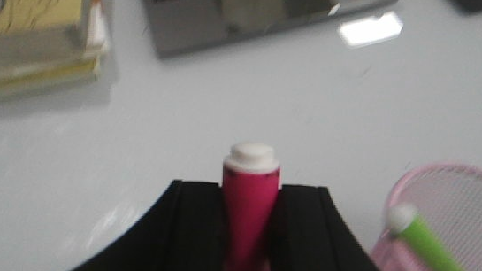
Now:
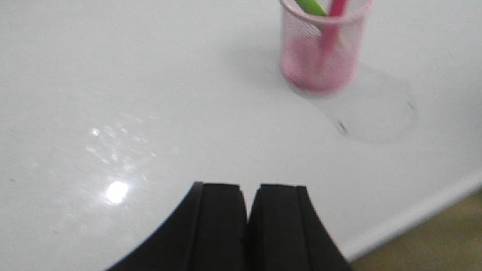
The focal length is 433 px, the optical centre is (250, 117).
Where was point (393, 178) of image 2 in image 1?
out of view
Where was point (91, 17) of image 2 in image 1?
[119, 161]
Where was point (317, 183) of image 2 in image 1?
out of view
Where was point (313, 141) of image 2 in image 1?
out of view
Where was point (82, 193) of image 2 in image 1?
out of view
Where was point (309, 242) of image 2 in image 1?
on the gripper
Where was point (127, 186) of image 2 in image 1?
out of view
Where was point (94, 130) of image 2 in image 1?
out of view
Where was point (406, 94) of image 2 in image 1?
out of view
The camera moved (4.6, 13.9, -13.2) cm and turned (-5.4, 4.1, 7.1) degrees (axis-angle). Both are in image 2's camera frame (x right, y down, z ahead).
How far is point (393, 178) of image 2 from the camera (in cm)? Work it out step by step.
In image 1: out of view, so can't triangulate
Depth: about 38.9 cm
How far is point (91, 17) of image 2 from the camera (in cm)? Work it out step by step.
In image 1: (119, 161)
Lens distortion: small
Corrected for the turn = (119, 161) rotated by (5.4, -4.1, -7.1) degrees = (90, 139)
Disparity in y = 139 - 17 = 122 px
Pixels from centre = 139 - 117 = 22 px
Depth = (focal length * move down - pixels from centre * move ahead) / disparity = (433 * 13.9 - 22 * (-13.2)) / 122 = (6018.7 - (-290.4)) / 122 = 6309.1 / 122 = 51.7 cm
